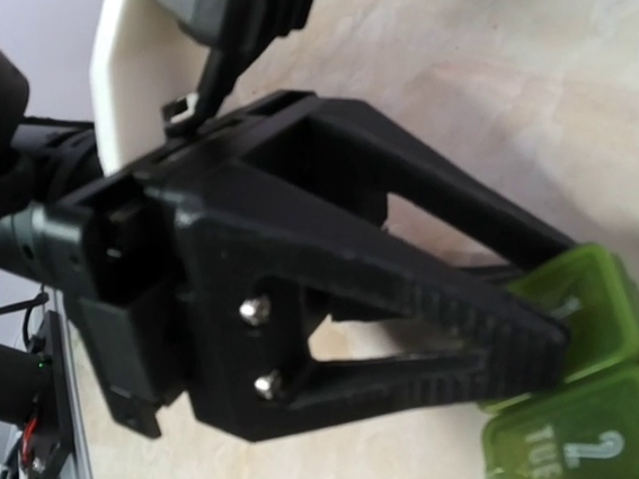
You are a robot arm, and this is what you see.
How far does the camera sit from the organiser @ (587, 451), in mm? about 100 mm
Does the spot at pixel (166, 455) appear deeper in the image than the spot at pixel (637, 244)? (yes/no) yes
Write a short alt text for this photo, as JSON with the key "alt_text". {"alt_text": "A black robot gripper reaching toward green plastic compartments on a pale surface"}
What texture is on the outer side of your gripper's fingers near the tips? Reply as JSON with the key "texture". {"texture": "ridged"}
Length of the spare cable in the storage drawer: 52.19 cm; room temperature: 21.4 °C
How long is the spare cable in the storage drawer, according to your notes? The spare cable in the storage drawer is 52.19 cm long.
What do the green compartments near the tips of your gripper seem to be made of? They seem to be made of translucent green plastic.
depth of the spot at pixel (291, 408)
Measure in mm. about 128 mm
